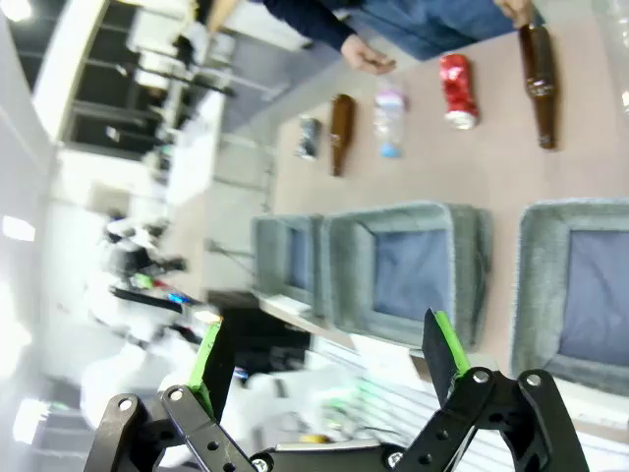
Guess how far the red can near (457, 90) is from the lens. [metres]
about 0.519 m
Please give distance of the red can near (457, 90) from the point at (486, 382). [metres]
about 0.549 m
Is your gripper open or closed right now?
My gripper is open.
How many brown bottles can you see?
Two brown bottles.
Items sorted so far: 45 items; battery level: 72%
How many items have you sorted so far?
I have sorted 45 items so far.
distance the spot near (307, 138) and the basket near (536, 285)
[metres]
about 0.691 m
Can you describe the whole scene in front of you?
I see a table with grey fabric bins along the near side and a row of bottles and cans beyond them. A person is at the far side of the table with a hand on one of the bottles. To the left is a bright, blurry room with other equipment in it.
